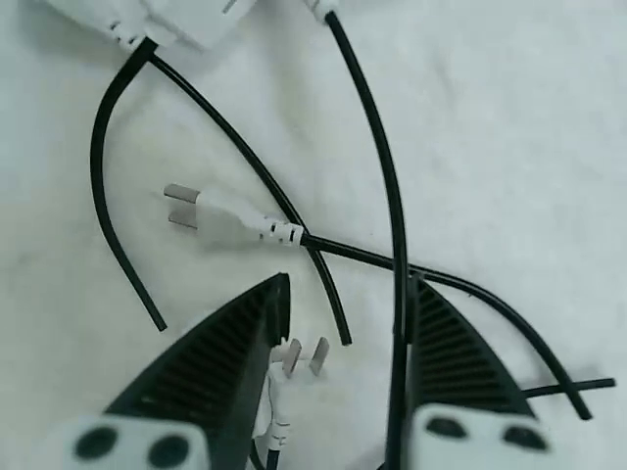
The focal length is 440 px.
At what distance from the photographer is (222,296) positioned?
0.603 ft

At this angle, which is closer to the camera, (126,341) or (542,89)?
(542,89)

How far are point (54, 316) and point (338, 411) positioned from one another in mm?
133

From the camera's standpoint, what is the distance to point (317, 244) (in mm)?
169

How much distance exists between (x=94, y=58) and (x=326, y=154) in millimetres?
95

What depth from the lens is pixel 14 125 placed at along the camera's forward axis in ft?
0.586

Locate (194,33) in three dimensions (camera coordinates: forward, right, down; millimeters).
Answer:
(160, -46, -73)

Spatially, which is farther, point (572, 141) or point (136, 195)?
point (136, 195)

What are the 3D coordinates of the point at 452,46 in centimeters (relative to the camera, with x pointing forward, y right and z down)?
(14.9, 4.3, -6.3)

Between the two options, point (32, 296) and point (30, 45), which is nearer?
point (30, 45)

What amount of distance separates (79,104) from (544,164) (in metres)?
0.174

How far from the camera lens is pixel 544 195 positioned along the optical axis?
15.5 cm

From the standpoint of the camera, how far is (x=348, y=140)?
0.528 feet

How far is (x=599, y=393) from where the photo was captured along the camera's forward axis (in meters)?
0.170

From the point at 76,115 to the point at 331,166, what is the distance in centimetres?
10.2

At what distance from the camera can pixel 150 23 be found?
6.32 inches

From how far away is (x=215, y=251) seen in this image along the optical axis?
17.9cm

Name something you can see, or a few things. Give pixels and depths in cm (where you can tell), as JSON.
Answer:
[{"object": "black cord", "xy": [382, 148]}, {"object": "white two-prong plug", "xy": [219, 220], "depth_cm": 17.6}]
